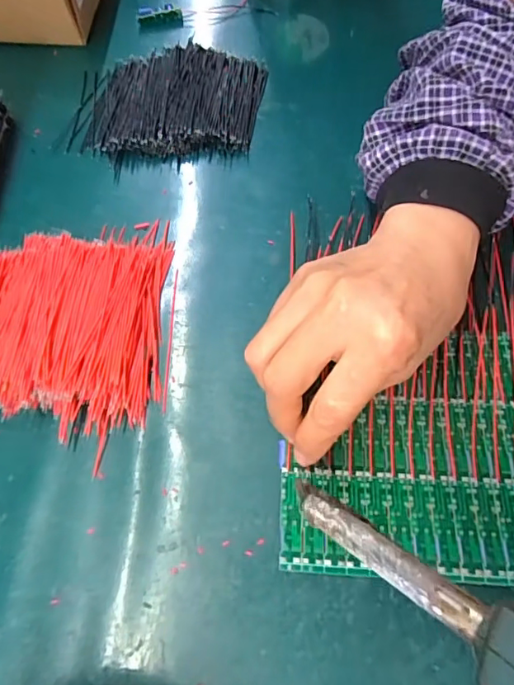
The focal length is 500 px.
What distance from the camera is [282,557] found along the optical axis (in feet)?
0.876

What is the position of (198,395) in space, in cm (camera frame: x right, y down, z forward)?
(-3.5, 2.7, 31.0)

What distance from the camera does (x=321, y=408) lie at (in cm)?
23.7

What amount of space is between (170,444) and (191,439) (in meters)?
0.012

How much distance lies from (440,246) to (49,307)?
0.744ft

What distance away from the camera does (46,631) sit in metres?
0.273

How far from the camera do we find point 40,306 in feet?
0.992

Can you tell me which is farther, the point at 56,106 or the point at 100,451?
the point at 56,106

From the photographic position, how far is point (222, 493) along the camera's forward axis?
0.291 meters

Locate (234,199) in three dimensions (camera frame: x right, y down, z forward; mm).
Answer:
(-17, -109, 356)

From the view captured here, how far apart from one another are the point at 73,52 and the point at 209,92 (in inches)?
5.86

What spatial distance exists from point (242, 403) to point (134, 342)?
0.243 feet

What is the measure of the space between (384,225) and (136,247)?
0.164 m

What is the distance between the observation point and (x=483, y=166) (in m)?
0.267

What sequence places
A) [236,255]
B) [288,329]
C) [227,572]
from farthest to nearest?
[236,255] → [227,572] → [288,329]

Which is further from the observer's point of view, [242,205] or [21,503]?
[242,205]

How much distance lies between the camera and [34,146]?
37.4 cm

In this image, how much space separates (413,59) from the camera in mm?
328

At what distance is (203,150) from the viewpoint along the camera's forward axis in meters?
0.367

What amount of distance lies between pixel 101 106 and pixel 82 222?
110mm

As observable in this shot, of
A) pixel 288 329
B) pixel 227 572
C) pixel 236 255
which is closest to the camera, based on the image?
pixel 288 329

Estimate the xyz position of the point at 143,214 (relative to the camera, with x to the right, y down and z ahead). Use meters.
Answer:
(-0.083, -0.096, 0.352)

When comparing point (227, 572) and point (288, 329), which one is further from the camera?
point (227, 572)
